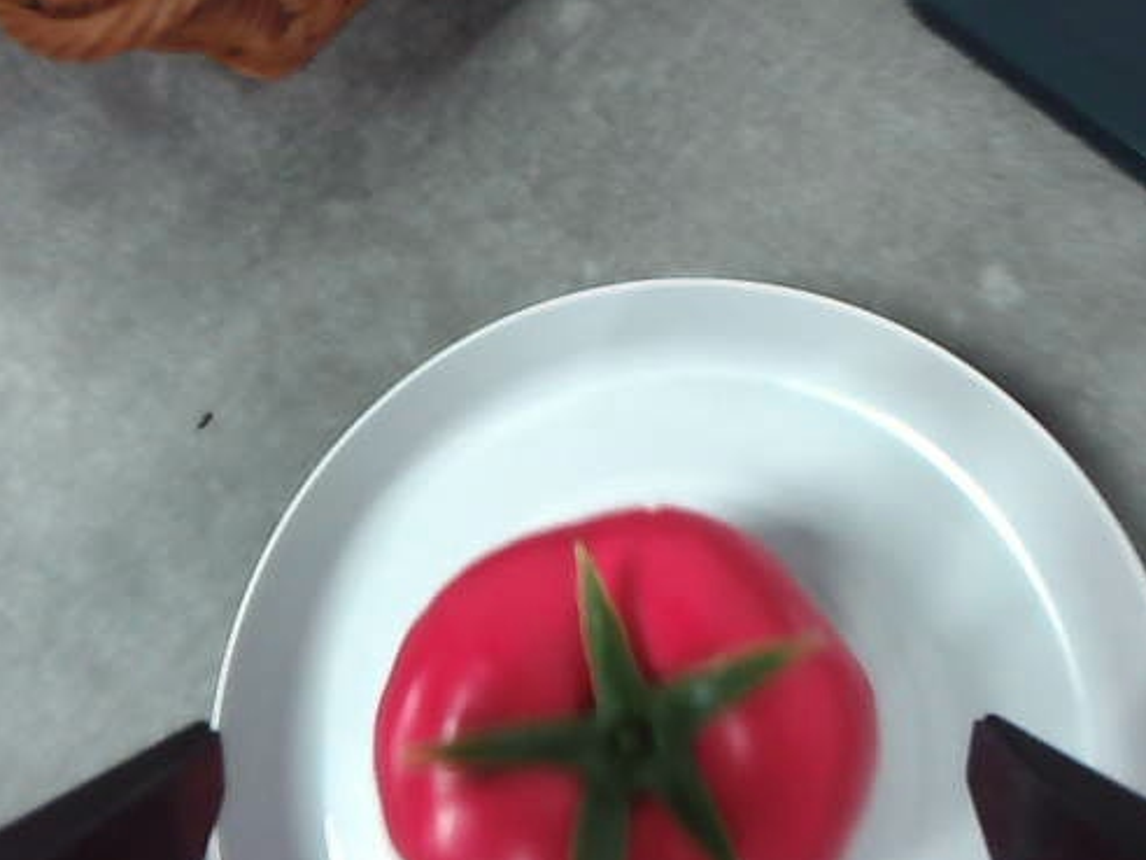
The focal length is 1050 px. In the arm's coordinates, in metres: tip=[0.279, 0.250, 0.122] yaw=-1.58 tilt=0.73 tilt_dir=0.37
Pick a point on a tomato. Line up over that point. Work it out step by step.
Tomato: at (625, 749)
Going straight down, the gripper lands at: (666, 767)
Gap right in the picture ≈ -0.006 m
Gap up in the picture ≈ 0.003 m
Picture right, in the arm's axes = (cos(yaw), sin(yaw)) = (cos(-1.58), sin(-1.58)) = (-0.009, -1.000)
Picture up, in the arm's axes = (-sin(yaw), cos(yaw)) = (1.000, -0.009)
Move = gap right × picture right + gap up × picture up = -0.006 × (-0.009, -1.000) + 0.003 × (1.000, -0.009) = (0.003, 0.006) m
Target = tip + move = (0.279, 0.250) + (0.003, 0.006) = (0.282, 0.256) m
Length of the move = √(0.003² + 0.006²) = 0.007 m
Lined up before moving (within 0.02 m)? 0.007 < 0.02, so yes
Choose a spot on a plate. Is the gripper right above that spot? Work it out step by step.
Plate: at (951, 551)
Going straight down, the gripper lands at: (666, 767)
Gap right in the picture ≈ 0.043 m
Gap up in the picture ≈ 0.043 m
Picture right, in the arm's axes = (cos(yaw), sin(yaw)) = (cos(-1.58), sin(-1.58)) = (-0.009, -1.000)
Picture up, in the arm's axes = (-sin(yaw), cos(yaw)) = (1.000, -0.009)
Move = gap right × picture right + gap up × picture up = 0.043 × (-0.009, -1.000) + 0.043 × (1.000, -0.009) = (0.043, -0.043) m
Target = tip + move = (0.279, 0.250) + (0.043, -0.043) = (0.322, 0.207) m
Length of the move = √(0.043² + (-0.043)²) = 0.061 m
Lined up (within 0.02 m)? 0.061 ≥ 0.02, so no
